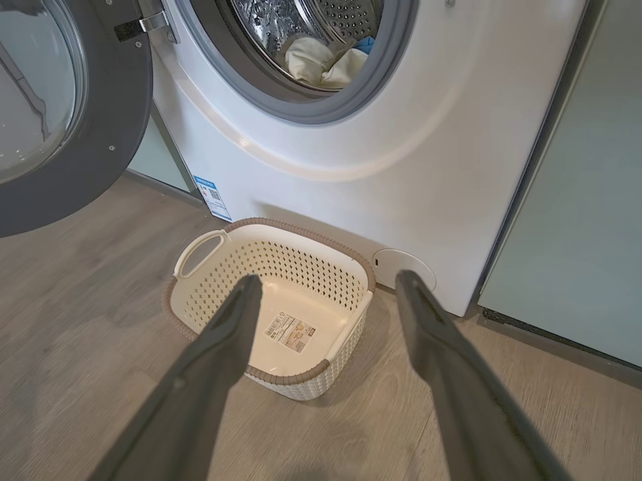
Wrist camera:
**Question:** What's the z-distance of the spot at pixel x=272, y=365 from the camera?
(1) 524 mm (2) 948 mm
**Answer:** (1) 524 mm

**Question:** What's the z-distance of the spot at pixel x=426, y=55 from the camera?
(1) 291 mm (2) 603 mm (3) 1250 mm
**Answer:** (1) 291 mm

**Question:** What's the z-distance of the spot at pixel x=582, y=175 from the camera?
(1) 276 mm (2) 168 mm (3) 102 mm
**Answer:** (1) 276 mm

